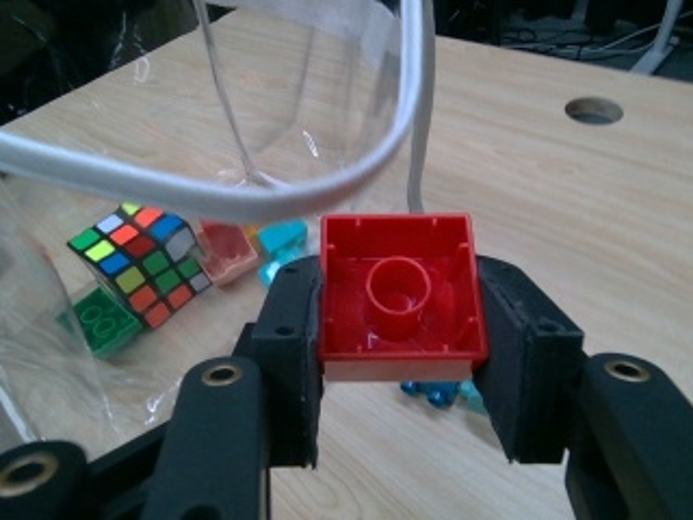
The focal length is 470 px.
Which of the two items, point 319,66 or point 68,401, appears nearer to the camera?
point 68,401

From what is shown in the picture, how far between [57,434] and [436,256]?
0.26m

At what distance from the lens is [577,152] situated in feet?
1.26

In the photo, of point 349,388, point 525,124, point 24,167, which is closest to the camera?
point 24,167

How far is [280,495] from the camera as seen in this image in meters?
0.23

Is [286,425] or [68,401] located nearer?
[286,425]

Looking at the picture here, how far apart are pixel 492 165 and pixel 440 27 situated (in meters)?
1.53

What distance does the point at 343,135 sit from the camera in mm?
441

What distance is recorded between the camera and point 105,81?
0.59 m

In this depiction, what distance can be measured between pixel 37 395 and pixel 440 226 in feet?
0.95

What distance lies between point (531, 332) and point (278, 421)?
4.3 centimetres

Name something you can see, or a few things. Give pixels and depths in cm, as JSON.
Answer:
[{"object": "green block", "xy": [102, 321], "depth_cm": 28.9}, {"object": "puzzle cube", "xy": [139, 263], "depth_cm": 27.8}]

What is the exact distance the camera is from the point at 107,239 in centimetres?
29.1

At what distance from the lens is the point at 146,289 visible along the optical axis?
288 millimetres

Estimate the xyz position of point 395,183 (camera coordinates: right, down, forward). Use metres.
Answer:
(0.040, -0.063, 0.385)

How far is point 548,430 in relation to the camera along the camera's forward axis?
7.7cm

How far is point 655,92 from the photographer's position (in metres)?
0.43

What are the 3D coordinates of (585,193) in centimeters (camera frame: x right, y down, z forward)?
(18.0, -5.0, 34.9)
